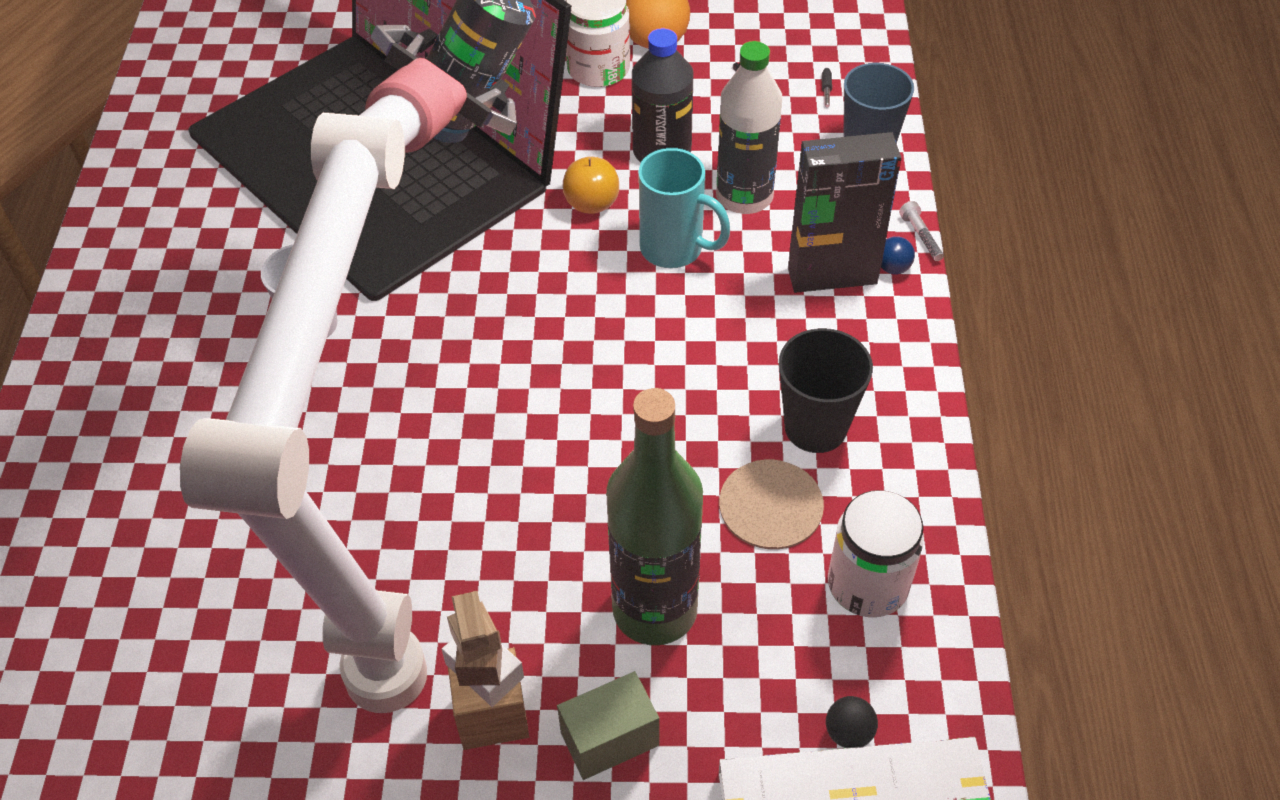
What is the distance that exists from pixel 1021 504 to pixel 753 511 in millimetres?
856

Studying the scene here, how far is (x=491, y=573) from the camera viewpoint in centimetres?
125.6

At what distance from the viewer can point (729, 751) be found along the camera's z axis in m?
1.15

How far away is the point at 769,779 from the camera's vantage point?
1.11 metres

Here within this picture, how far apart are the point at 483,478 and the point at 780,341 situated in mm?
335

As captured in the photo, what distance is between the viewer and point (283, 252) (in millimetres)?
1386

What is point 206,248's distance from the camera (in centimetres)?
150.1

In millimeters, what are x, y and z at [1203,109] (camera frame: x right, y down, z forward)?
(1022, -527, 2519)

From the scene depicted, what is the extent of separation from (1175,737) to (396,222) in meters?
1.18

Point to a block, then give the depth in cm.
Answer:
(470, 621), 102.8 cm

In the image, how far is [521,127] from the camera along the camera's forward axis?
152.2cm

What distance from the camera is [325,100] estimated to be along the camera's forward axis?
1623 mm

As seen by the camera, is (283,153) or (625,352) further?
(283,153)

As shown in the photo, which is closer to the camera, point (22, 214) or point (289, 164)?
point (289, 164)

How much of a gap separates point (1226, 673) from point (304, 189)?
1337 millimetres

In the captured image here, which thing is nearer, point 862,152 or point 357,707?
point 357,707

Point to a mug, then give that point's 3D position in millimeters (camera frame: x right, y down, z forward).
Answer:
[675, 213], at (36, -189, 1411)

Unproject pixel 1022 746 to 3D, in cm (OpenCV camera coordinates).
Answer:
(49.4, 44.8, 179.5)

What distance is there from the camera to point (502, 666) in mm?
1093
